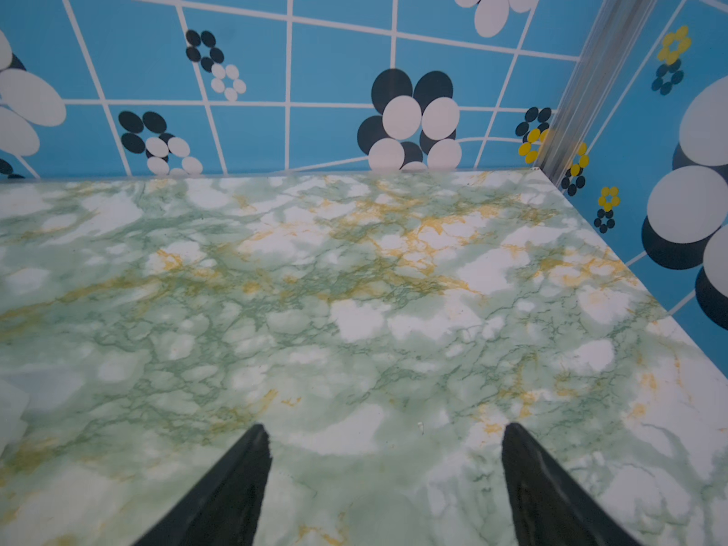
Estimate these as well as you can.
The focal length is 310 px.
What's the depth to the spot at pixel (88, 199)?
13.9 inches.
What's the depth to the spot at pixel (510, 326)?
10.7 inches.
What's the depth to the spot at pixel (172, 335)?
9.9 inches.
What's the depth to the spot at pixel (226, 185)?
15.1 inches.
